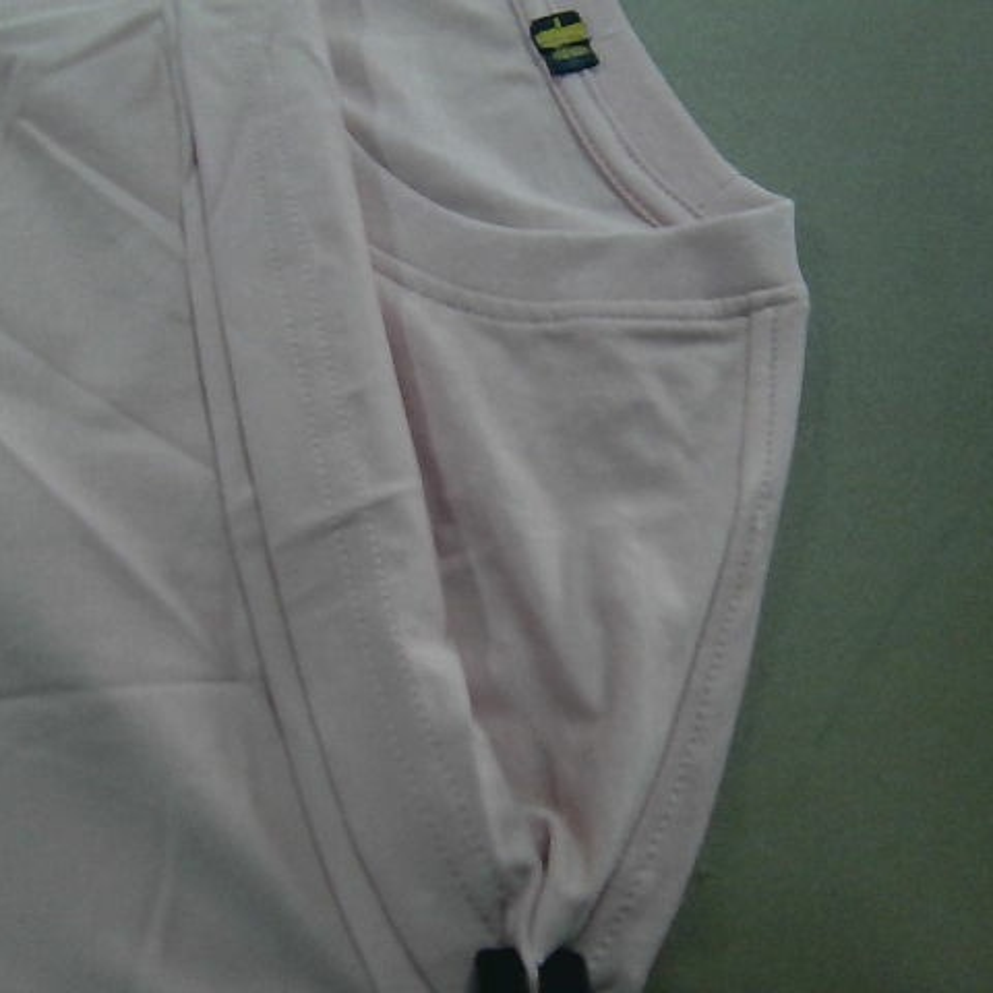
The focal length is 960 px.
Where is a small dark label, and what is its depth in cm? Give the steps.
Position in the image: (561, 40)
Opposite edges: (538, 51), (587, 35)
Size in pixels = sqrt((587 - 538)^2 + (51 - 35)^2) = 52 px
Actual size: about 1.2 cm
Depth = focal length * actual size / size in pixels = 960 * 1.2 / 52 = 22.2 cm
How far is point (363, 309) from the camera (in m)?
0.192
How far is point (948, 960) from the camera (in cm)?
15.4
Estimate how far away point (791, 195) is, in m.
0.207
